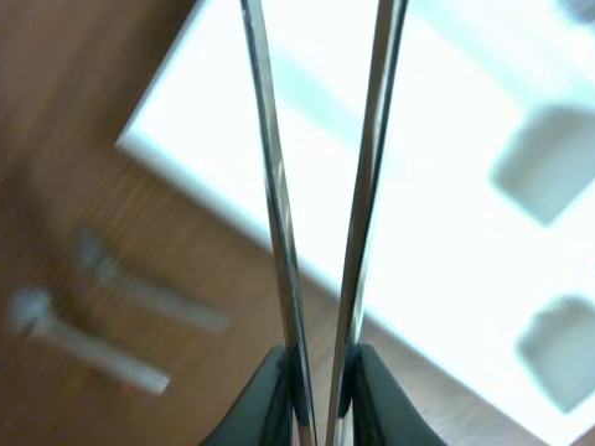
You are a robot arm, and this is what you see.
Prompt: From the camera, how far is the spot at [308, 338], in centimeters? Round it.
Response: The camera is 30 cm from the spot at [308, 338].

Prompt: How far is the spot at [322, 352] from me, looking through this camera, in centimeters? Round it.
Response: It's roughly 31 cm from the lens.

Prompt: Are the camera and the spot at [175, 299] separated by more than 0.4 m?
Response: No

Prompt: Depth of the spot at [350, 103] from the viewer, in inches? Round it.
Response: 10 in.

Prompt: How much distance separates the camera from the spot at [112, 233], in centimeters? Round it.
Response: Depth: 30 cm.

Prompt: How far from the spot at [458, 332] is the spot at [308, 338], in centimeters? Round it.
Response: It's about 11 cm.

